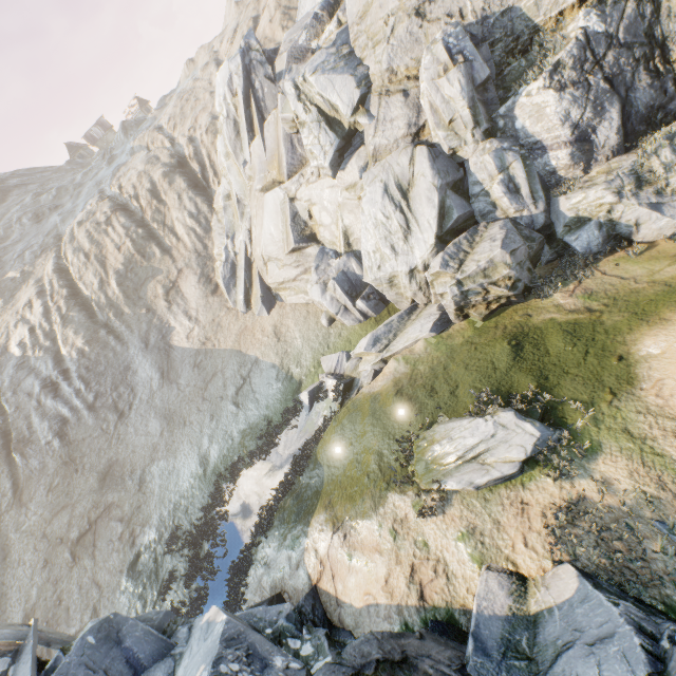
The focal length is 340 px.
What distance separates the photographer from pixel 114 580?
18.2 metres

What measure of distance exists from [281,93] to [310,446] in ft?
65.6

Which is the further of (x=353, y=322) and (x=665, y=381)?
(x=353, y=322)

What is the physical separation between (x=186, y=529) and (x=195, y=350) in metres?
12.4

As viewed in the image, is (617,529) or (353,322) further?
(353,322)

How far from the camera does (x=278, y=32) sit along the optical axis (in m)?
30.2

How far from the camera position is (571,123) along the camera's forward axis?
37.5 feet

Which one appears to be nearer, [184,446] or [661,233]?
[661,233]

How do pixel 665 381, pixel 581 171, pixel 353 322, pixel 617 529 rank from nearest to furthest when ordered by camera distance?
pixel 617 529 < pixel 665 381 < pixel 581 171 < pixel 353 322

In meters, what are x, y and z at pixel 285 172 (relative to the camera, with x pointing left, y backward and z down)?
(3.17, -20.47, -10.01)

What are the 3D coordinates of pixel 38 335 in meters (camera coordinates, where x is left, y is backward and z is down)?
(28.46, -32.12, -0.25)

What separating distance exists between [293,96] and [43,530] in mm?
30344

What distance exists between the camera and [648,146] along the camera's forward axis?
10.3 meters

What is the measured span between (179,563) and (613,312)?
2121cm

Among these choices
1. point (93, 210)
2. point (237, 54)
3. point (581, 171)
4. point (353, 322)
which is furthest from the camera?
point (93, 210)

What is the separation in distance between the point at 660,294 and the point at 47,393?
124ft

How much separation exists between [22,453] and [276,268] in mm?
23637

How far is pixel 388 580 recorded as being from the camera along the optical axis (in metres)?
9.02

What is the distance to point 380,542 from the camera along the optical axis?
988 centimetres

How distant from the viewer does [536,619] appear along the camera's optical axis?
19.9 ft

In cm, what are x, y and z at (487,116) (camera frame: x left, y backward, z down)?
(-564, -1276, -835)

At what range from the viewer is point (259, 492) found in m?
16.5

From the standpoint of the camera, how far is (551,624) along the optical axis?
5727 mm
